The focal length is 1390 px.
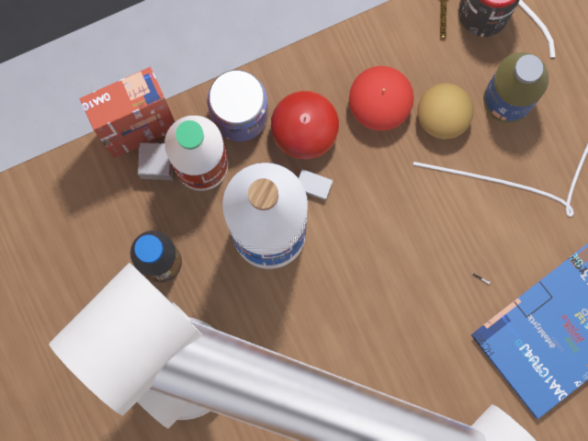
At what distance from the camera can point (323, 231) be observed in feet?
5.473

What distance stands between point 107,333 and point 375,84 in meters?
0.570

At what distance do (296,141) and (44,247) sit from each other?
0.331m

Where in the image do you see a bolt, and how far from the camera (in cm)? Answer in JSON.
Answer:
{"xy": [443, 19], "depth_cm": 169.3}

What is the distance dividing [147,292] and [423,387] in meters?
0.555

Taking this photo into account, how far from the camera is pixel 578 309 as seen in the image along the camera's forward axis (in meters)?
1.641

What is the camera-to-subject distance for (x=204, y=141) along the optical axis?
59.59 inches

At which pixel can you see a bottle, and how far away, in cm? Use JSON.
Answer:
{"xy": [155, 256], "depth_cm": 152.2}

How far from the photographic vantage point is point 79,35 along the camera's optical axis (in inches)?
96.91

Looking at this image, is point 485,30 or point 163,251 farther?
point 485,30

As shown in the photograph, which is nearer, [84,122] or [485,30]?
[485,30]

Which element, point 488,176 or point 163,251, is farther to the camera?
point 488,176

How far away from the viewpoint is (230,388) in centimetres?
123.1

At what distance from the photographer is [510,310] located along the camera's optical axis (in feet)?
5.382

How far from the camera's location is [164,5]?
8.099ft

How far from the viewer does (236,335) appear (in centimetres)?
165.2

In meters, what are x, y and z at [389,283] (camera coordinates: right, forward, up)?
(0.114, 1.660, -0.075)

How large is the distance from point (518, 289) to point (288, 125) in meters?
0.340

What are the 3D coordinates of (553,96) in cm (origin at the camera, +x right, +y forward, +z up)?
(31.6, 169.0, 15.2)
